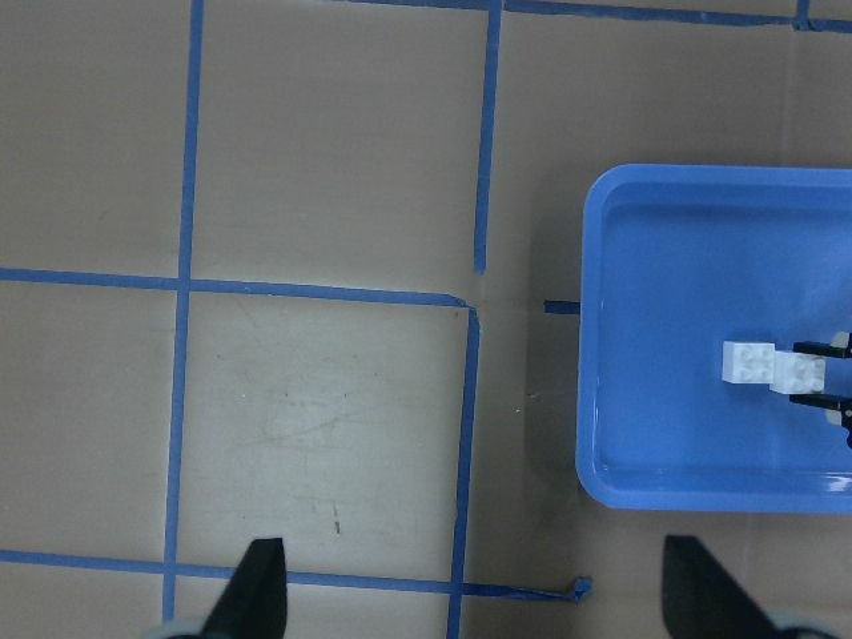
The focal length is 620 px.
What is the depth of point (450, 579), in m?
0.518
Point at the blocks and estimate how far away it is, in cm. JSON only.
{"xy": [767, 366], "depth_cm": 48.5}
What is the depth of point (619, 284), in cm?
50.4
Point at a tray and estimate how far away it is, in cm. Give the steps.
Pixel: (719, 499)
Edge pixels: (713, 510), (720, 166)
Apparent size = √((720 - 713)² + (510 - 166)²) = 344 px
Actual size ≈ 26.6 cm
Distance from the camera = focal length · actual size / apparent size = 620 · 26.6 / 344 = 47.9 cm
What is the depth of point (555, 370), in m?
0.510
